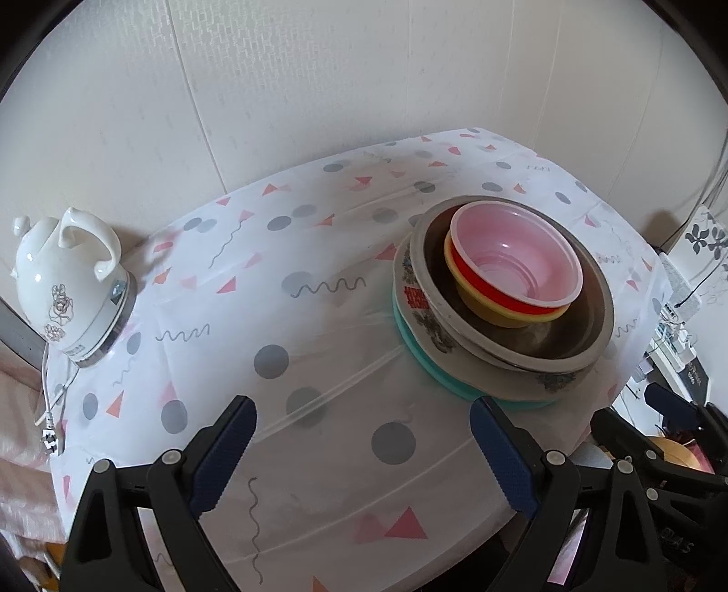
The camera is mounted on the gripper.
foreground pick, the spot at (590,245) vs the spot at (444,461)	the spot at (444,461)
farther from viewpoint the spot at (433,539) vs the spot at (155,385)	the spot at (155,385)
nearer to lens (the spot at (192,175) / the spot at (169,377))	the spot at (169,377)
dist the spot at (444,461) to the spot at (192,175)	46.2 centimeters
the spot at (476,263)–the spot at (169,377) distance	30.4 centimeters
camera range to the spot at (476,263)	24.4 centimeters
